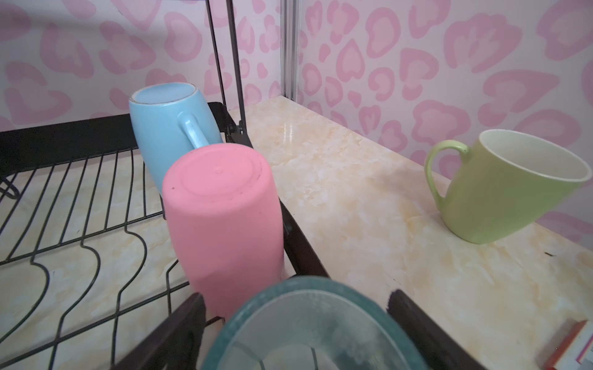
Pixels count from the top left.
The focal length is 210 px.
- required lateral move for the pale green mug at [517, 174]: right
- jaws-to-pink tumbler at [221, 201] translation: 1.4 inches left, 1.4 inches up, 1.0 inches forward
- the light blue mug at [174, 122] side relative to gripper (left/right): left
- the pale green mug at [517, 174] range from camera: 7.1 inches
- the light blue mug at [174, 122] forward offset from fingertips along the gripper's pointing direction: 4.6 inches
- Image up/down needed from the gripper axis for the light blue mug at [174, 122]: up
